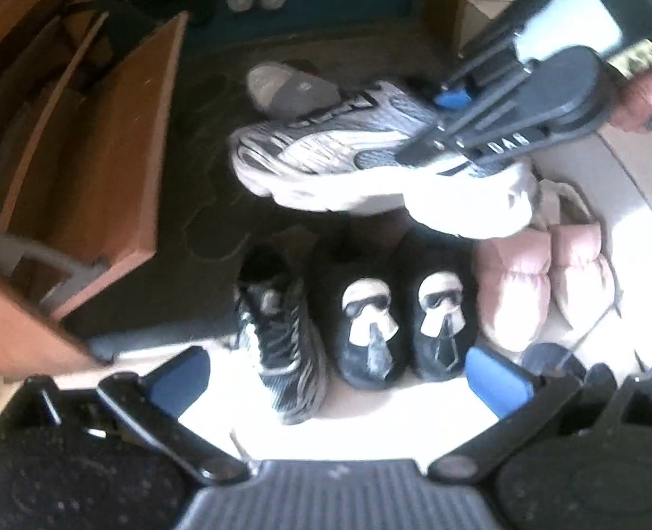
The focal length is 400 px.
If I'm looking through this camera, how far away is the surface at (x=301, y=344)? Roughly is fine.
Approximately 461 mm.
Assess if the surface at (x=72, y=92) is at a larger distance from the camera than the surface at (x=26, y=325). True or false?
True.
Which is at less depth: the surface at (x=201, y=293) or the surface at (x=280, y=270)?
The surface at (x=280, y=270).
Distance of the surface at (x=301, y=344) relative to the surface at (x=69, y=74)? Roughly is fine.
Approximately 503 mm.
Please tell me the depth of the surface at (x=69, y=74) as seen from the camera. Roughly is fine.
Approximately 438 mm.
What distance separates the surface at (x=85, y=171) from the camera? Roughly is fine.
Approximately 489 mm.
